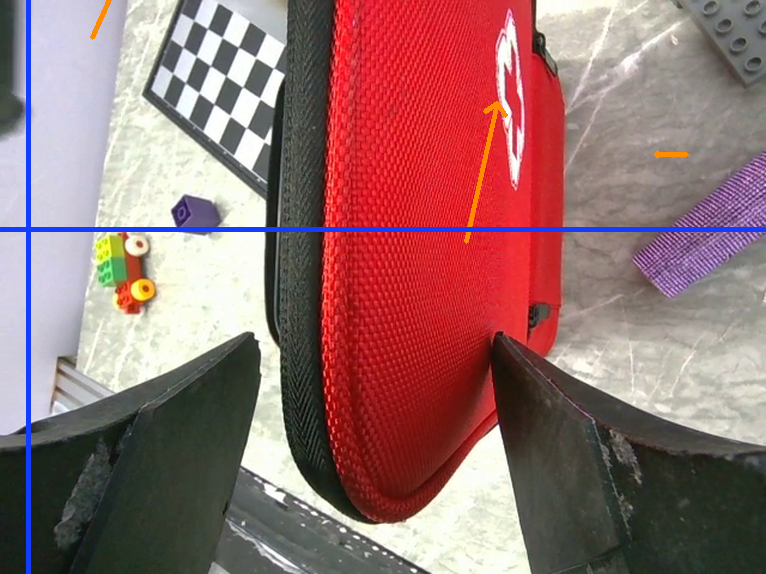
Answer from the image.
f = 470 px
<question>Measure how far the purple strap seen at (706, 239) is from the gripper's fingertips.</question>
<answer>239 mm, roughly.</answer>
